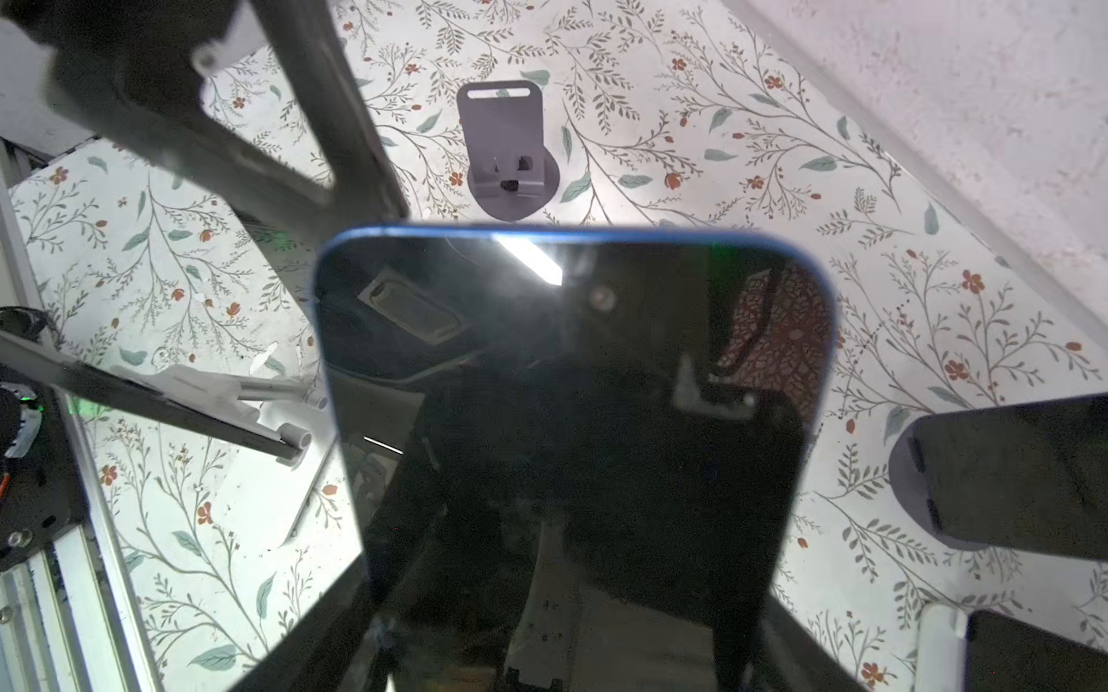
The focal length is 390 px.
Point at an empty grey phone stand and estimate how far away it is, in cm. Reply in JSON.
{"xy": [508, 149], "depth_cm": 29.6}
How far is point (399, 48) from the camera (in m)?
0.411
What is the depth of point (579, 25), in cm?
40.8
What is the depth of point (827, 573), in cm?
27.0
